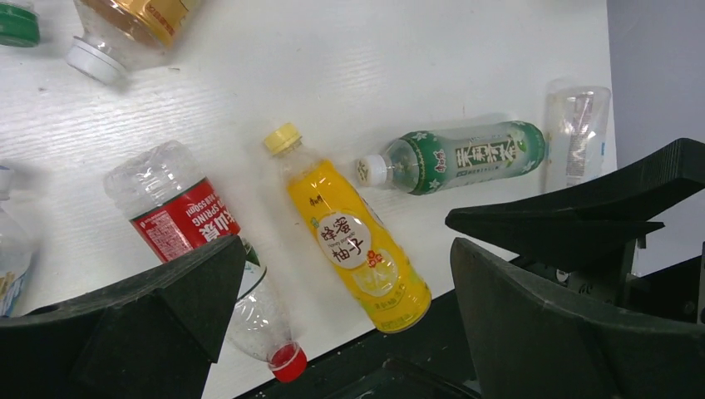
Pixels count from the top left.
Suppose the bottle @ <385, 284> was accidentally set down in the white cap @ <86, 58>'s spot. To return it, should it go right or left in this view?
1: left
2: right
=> 2: right
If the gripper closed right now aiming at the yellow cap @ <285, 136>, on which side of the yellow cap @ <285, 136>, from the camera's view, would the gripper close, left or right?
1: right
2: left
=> 1: right
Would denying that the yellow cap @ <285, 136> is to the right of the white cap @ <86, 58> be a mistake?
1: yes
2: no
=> 1: yes
